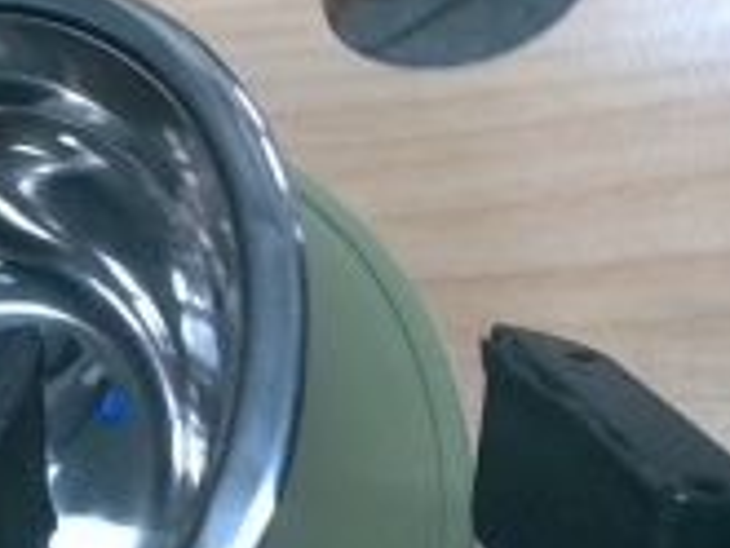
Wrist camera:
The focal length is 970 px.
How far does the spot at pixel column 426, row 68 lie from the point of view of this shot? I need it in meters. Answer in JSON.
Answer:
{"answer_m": 0.181}
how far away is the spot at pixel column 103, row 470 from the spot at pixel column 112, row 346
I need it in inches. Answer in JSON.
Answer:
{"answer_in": 0.8}
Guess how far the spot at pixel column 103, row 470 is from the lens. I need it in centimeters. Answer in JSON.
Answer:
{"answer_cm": 13.7}
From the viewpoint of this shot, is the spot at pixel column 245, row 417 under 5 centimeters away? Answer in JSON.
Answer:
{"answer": false}
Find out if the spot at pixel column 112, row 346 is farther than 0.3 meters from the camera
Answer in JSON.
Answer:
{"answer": false}
